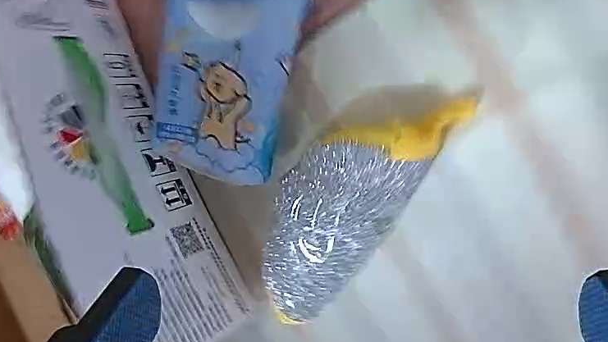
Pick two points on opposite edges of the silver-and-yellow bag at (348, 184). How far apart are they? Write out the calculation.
Physical span ~ 5.1 cm
Edge pixels: (306, 151), (394, 221)
Span in pixels = sqrt((394 - 306)**2 + (221 - 151)**2) = 112 px
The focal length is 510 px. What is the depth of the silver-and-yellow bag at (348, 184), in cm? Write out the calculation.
Distance = focal length * physical span / span in pixels = 510 * 5.1 / 112 = 23.2 cm
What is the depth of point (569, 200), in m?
0.22
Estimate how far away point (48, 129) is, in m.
0.20
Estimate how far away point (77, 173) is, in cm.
20.4
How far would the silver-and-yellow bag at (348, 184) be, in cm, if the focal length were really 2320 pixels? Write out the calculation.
Distance = focal length * physical span / span in pixels = 2320 * 5.1 / 112 = 105.6 cm
